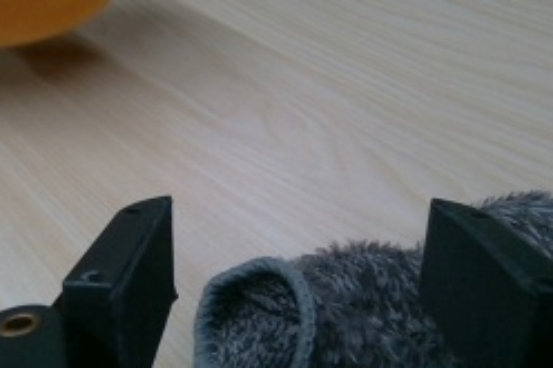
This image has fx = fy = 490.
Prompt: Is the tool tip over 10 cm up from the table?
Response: no

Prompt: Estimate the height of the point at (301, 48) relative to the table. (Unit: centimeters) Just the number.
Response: 0.0

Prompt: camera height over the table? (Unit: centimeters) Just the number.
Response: 15.0

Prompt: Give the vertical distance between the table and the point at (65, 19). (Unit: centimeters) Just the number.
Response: 3.3

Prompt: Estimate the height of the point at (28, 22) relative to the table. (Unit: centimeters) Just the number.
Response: 3.6

